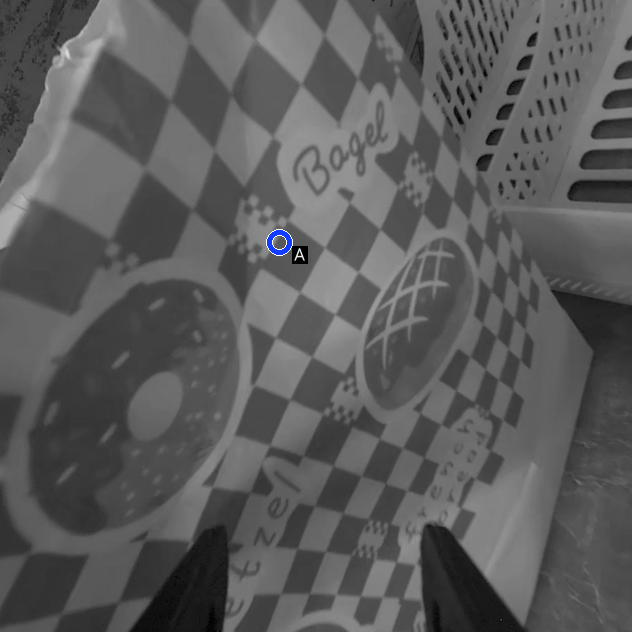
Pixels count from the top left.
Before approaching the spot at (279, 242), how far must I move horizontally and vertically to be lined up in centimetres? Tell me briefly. Adjust 1.0 centimetres left and 6.1 centimetres up.
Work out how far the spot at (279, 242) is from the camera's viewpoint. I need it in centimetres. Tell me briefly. Roughly 9.2 centimetres from the viewpoint.
